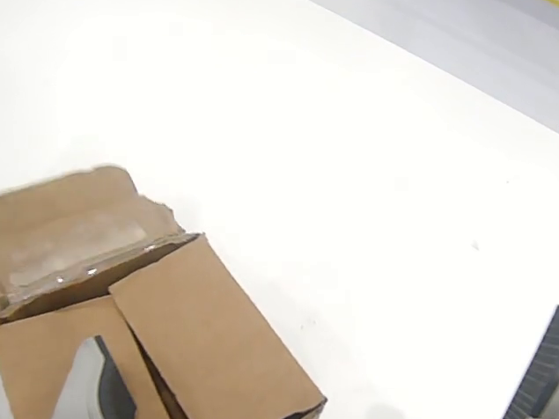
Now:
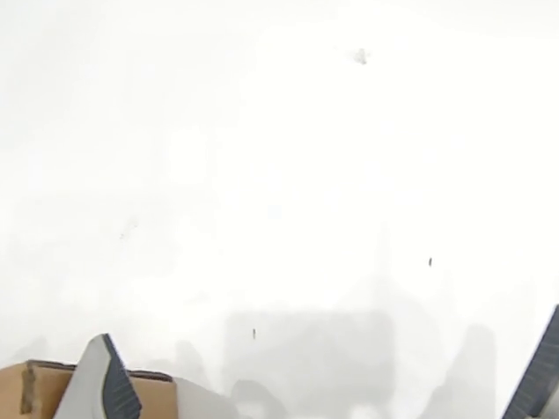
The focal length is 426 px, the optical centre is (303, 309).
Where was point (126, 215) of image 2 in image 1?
[305, 310]
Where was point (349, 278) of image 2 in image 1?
[481, 396]
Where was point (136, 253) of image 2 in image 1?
[314, 342]
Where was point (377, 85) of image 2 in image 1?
[487, 267]
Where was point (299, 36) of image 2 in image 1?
[432, 219]
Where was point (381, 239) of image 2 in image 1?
[500, 372]
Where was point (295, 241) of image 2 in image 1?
[440, 361]
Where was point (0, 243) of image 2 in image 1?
hidden
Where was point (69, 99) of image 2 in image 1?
[256, 208]
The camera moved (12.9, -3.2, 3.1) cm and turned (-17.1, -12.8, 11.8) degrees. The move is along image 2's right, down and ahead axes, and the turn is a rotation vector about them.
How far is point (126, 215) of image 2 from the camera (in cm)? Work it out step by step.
Same point in image 1: (305, 310)
Lens distortion: small
Without the rotation = (305, 310) rotated by (17.1, 12.8, -11.8) degrees = (391, 167)
Parallax in x = 391 - 126 = 265 px
Pixels from centre = 391 - 303 = 88 px
Depth = (focal length * move right - pixels from centre * move ahead) / parallax = (426 * 12.9 - 88 * 3.1) / 265 = (5495.4 - 272.8) / 265 = 5222.6 / 265 = 19.7 cm
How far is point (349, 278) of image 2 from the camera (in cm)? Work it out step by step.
Same point in image 1: (481, 396)
Lens distortion: small
Without the rotation = (481, 396) rotated by (17.1, 12.8, -11.8) degrees = (608, 217)
Parallax in x = 608 - 349 = 259 px
Pixels from centre = 608 - 303 = 305 px
Depth = (focal length * move right - pixels from centre * move ahead) / parallax = (426 * 12.9 - 305 * 3.1) / 259 = (5495.4 - 945.5) / 259 = 4549.9 / 259 = 17.6 cm
